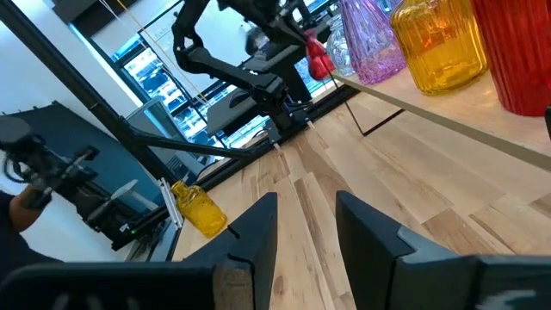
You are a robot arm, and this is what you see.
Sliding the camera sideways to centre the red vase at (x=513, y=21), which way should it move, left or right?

right

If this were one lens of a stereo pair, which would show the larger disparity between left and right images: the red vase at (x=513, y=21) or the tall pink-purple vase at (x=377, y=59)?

the red vase

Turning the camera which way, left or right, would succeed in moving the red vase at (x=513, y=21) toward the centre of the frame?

right

